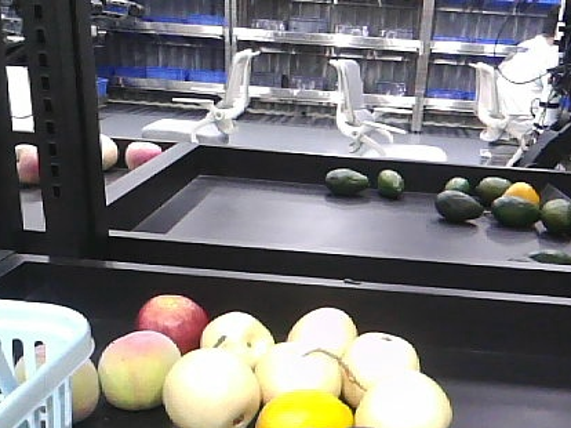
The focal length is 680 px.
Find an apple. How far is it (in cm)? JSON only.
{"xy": [210, 387], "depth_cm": 59.0}
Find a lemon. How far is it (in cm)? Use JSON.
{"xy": [293, 413], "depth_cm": 57.3}
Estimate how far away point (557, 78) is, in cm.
242.1
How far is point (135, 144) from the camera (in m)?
1.555
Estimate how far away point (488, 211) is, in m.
1.464
